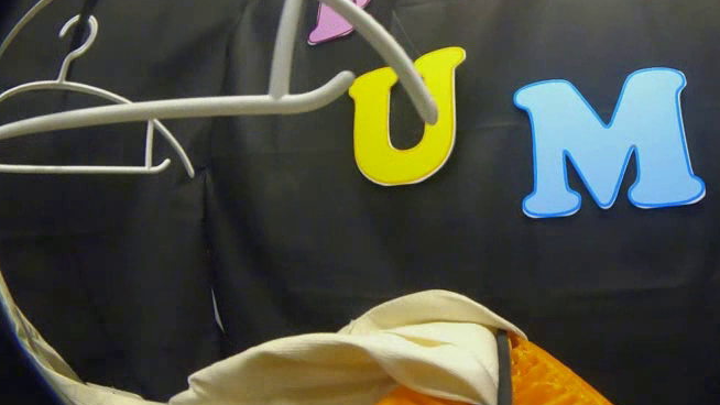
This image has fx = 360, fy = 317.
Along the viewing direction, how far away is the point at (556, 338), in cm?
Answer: 49.7 cm
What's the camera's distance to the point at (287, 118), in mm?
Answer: 867 mm
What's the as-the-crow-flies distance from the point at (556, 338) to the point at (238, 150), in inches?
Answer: 36.0 in
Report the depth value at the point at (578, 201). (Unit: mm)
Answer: 494 mm
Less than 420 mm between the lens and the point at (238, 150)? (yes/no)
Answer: no
